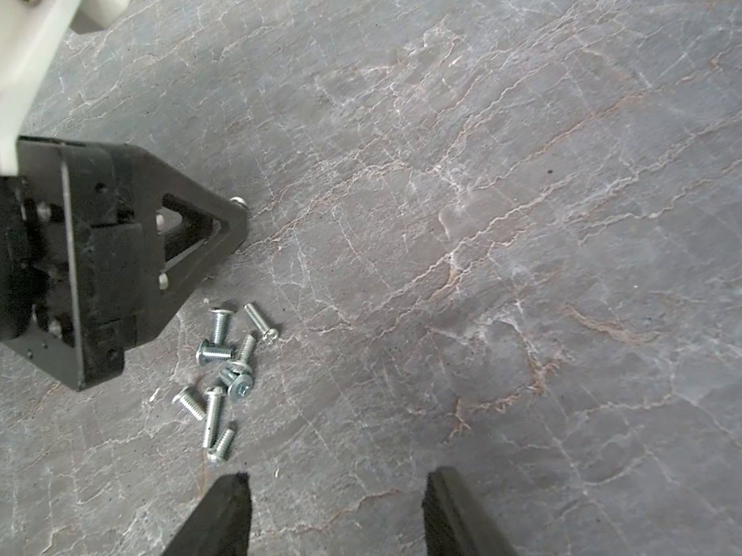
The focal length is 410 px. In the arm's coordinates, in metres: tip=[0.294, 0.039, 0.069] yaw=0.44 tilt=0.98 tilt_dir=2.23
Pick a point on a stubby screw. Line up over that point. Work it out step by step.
Stubby screw: pixel (217, 391)
Where the gripper would land: (392, 504)
Gap right in the picture ≈ -0.074 m
Gap up in the picture ≈ 0.040 m
Picture right, in the arm's axes = (cos(yaw), sin(yaw)) = (cos(0.44), sin(0.44)) = (0.905, 0.426)
Picture up, in the arm's axes = (-sin(yaw), cos(yaw)) = (-0.426, 0.905)
Move = gap right × picture right + gap up × picture up = -0.074 × (0.905, 0.426) + 0.040 × (-0.426, 0.905) = (-0.084, 0.005) m
New position = tip + move = (0.294, 0.039) + (-0.084, 0.005) = (0.210, 0.044) m
Distance to move = √((-0.084)² + 0.005²) = 0.084 m
Lined up before moving (within 0.02 m)? 0.084 ≥ 0.02, so no
